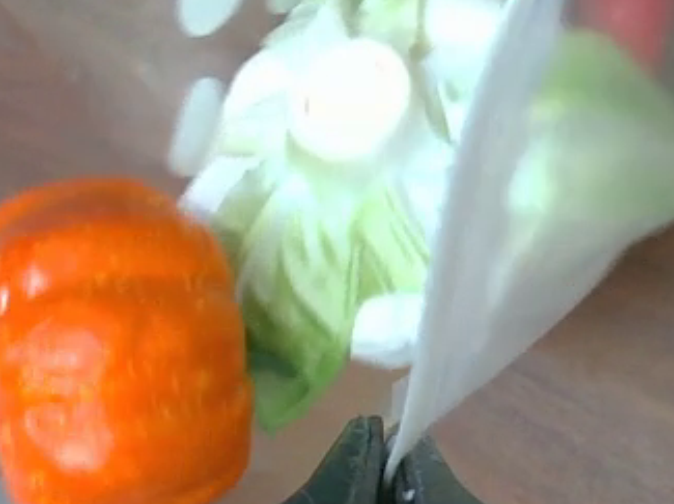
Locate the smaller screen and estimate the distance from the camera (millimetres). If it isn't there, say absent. absent
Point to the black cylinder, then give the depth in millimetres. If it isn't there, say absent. absent
tool tip to the orange pumpkin at 108,351, distance please
If it isn't there, say absent. about 52 millimetres
